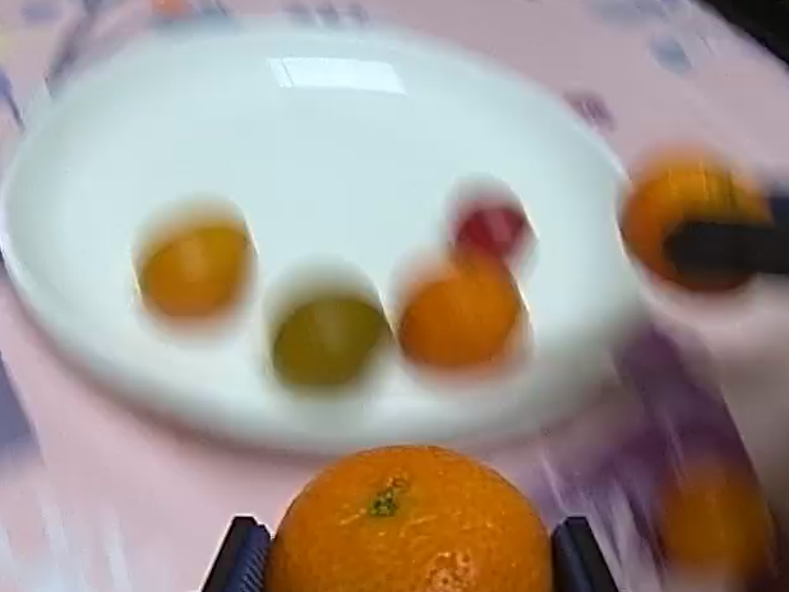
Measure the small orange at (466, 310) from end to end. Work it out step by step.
Actual size ≈ 3.9 cm
Endpoints: (401, 310), (522, 310)
Size in pixels = 522 − 401 = 121 px
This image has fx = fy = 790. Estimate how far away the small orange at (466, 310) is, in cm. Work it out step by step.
Depth = focal length × actual size ÷ size in pixels = 790 × 3.9 ÷ 121 = 25.5 cm
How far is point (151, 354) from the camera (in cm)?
24.6
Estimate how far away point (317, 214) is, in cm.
31.6
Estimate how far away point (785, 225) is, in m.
0.15
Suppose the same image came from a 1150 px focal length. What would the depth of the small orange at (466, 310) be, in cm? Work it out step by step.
Depth = focal length × actual size ÷ size in pixels = 1150 × 3.9 ÷ 121 = 37.1 cm
